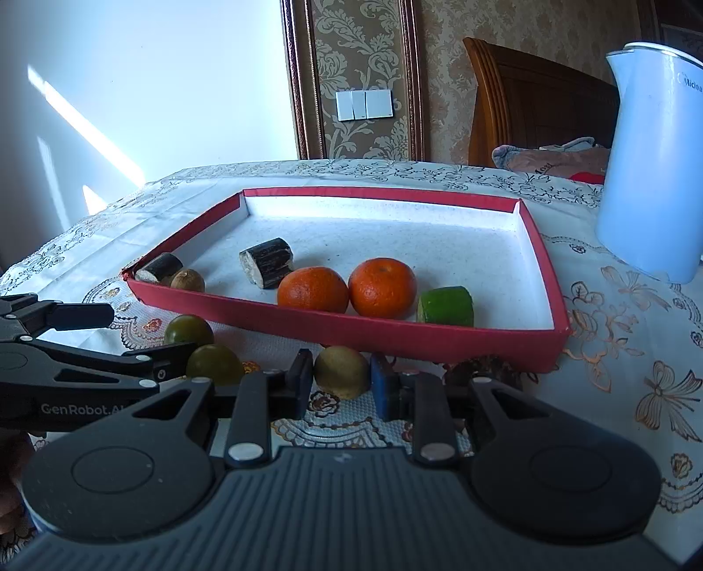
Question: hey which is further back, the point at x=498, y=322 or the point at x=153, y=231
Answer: point at x=153, y=231

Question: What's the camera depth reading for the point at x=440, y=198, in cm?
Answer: 30.3

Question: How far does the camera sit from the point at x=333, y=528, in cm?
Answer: 3.8

